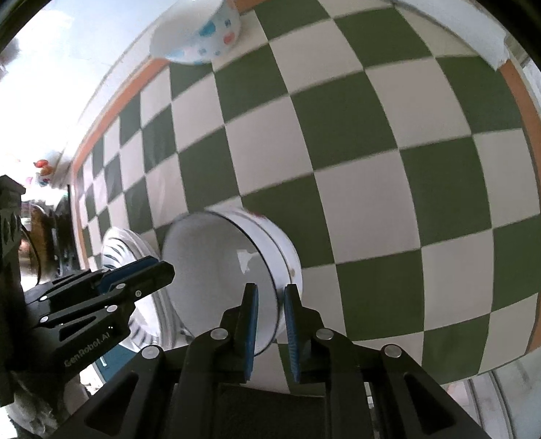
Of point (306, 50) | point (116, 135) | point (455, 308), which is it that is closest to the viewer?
point (455, 308)

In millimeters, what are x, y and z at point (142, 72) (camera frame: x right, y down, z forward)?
(-229, -270, 291)

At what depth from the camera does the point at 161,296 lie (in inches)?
8.70

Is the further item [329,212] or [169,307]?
[169,307]

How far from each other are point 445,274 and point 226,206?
220mm

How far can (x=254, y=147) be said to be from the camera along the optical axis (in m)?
0.211

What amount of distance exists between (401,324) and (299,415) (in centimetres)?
16.1

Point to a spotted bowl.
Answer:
[201, 30]

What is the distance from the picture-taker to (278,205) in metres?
0.206

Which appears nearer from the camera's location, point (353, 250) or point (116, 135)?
point (353, 250)

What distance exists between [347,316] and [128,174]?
1.208 ft

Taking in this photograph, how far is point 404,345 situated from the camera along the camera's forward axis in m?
0.161

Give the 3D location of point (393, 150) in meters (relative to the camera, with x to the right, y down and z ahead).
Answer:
(0.100, -0.058, 0.159)

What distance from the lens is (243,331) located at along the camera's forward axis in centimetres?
7.5

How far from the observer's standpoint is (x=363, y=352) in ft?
0.217

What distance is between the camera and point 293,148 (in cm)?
19.5

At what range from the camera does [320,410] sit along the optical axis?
7.29 inches
